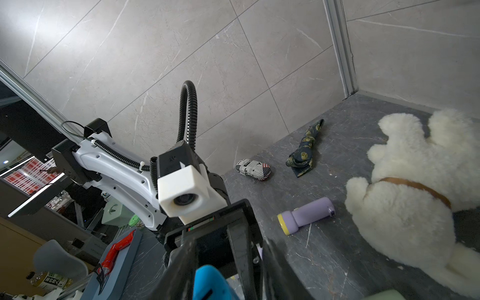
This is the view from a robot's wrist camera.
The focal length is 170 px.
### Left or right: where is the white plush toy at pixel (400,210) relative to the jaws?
Right

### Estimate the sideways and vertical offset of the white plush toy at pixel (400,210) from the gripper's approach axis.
Right 0.237 m and down 0.088 m

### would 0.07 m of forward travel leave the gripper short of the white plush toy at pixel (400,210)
Yes

